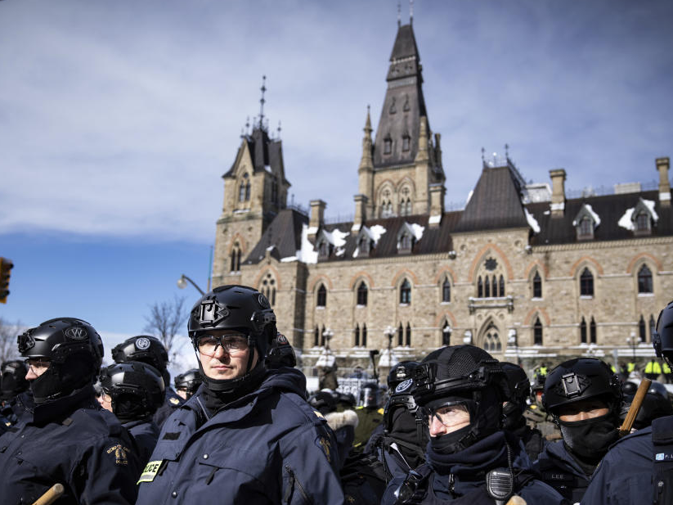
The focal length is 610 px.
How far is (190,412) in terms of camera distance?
3046 mm

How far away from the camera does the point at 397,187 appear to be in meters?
65.0

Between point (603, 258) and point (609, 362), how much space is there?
681 centimetres

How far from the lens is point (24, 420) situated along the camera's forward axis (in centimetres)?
367

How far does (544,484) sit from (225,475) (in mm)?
1417

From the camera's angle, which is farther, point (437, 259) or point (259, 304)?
point (437, 259)

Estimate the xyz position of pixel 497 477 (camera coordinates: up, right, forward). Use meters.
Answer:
(-0.98, 0.70, 2.68)

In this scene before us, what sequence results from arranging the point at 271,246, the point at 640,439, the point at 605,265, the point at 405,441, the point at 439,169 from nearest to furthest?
the point at 640,439
the point at 405,441
the point at 605,265
the point at 271,246
the point at 439,169

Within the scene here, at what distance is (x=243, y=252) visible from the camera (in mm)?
56209

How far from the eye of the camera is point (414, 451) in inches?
200

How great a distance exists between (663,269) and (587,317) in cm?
537

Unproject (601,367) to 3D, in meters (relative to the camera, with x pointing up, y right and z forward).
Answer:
(-0.82, 1.89, 4.49)

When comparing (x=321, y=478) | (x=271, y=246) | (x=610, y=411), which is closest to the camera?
(x=321, y=478)

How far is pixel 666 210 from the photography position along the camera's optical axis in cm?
4218

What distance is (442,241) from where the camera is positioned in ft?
157

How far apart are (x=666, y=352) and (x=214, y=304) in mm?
2339

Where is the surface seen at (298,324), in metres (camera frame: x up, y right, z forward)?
(-5.94, -3.14, 50.28)

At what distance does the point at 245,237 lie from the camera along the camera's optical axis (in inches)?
2226

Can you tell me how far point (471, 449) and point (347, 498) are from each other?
36.4 inches

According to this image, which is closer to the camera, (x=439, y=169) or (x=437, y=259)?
(x=437, y=259)

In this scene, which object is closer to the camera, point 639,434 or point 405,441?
point 639,434

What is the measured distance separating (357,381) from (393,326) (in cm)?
1601

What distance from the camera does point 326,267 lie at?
5100cm
